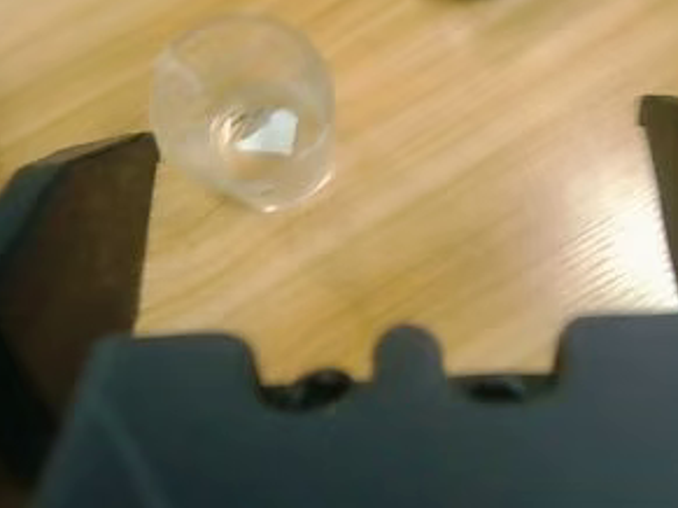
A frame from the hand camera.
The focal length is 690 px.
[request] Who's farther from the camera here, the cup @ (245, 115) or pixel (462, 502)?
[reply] The cup @ (245, 115), I'd say.
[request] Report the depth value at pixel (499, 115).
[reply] 348mm, roughly.
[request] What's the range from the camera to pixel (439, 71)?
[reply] Its depth is about 351mm.
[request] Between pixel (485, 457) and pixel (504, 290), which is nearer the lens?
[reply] pixel (485, 457)
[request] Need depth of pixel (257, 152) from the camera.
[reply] Roughly 348mm.
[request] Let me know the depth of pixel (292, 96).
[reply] Close to 350mm.
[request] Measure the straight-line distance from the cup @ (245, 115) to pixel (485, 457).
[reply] That's roughly 318mm.
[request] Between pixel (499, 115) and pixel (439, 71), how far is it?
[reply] They're about 39mm apart.
